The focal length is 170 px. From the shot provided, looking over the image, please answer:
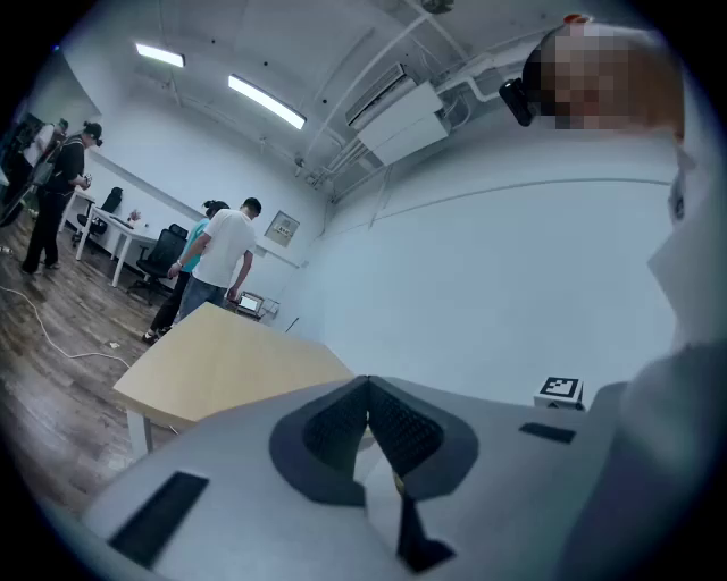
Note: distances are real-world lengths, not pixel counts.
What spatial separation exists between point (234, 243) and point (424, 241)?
4.815 feet

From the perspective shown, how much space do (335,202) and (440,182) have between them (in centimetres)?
255.8

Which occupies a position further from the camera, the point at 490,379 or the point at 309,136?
the point at 309,136

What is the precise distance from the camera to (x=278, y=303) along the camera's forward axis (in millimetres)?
3053

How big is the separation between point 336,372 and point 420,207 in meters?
1.42

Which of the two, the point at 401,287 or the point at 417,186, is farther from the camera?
the point at 417,186

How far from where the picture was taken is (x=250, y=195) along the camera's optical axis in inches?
97.65

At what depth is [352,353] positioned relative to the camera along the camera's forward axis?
117.0 cm

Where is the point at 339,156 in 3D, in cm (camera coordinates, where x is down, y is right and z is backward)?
(-203.3, -36.3, -217.6)

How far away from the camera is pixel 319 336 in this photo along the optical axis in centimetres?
161.1

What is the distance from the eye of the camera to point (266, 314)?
115.63 inches

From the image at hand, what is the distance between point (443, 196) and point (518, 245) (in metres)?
0.76

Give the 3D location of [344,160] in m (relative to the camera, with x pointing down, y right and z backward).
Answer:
(-1.987, -0.281, -2.233)

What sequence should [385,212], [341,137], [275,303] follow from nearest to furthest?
[385,212] < [341,137] < [275,303]

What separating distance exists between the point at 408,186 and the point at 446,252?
1146mm

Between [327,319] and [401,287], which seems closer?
[401,287]

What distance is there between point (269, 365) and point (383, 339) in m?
0.65

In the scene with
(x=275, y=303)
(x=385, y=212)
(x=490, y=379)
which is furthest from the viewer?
(x=275, y=303)

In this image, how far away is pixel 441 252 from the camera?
38.75 inches

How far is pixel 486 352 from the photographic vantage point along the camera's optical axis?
583 mm

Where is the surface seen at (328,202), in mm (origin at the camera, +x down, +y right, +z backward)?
(-1844, -714, -3300)

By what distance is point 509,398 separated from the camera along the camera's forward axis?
440 millimetres

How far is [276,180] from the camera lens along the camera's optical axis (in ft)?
8.78
